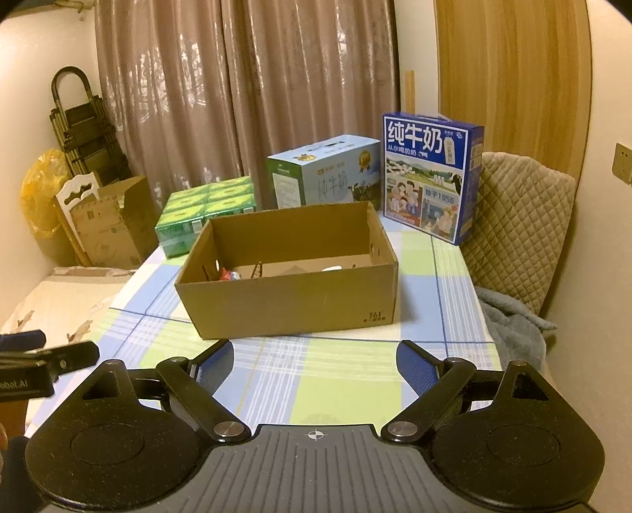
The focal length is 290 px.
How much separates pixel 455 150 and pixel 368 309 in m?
0.383

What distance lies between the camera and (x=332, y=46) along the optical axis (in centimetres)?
115.2

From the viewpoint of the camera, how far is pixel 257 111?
1420 millimetres

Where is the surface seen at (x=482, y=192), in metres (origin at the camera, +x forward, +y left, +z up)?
(0.663, -0.435, 0.210)

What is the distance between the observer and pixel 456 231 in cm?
62.7

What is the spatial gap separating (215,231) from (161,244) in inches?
7.97

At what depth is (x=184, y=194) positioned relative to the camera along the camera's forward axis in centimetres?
81.5

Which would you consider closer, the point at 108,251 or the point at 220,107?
the point at 108,251

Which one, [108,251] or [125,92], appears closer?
[108,251]

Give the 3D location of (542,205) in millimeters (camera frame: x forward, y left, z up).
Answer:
(630, -633, 191)

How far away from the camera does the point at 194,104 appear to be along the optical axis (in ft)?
4.671

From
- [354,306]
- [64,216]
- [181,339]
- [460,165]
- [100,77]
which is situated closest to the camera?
[354,306]

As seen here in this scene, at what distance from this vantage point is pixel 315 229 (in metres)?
0.608

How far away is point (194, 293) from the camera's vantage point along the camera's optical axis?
42.4 cm

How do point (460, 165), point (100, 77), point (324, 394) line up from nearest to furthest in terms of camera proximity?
point (324, 394), point (460, 165), point (100, 77)

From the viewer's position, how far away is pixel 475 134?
1.620 feet

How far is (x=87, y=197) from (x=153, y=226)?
1.601ft

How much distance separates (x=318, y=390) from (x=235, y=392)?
0.411ft

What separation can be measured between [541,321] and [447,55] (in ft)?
2.639

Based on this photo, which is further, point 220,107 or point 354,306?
point 220,107

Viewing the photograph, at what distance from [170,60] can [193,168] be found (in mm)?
747

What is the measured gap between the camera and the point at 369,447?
52mm

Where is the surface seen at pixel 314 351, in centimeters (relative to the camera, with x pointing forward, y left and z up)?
(46.1, 0.2, -12.5)
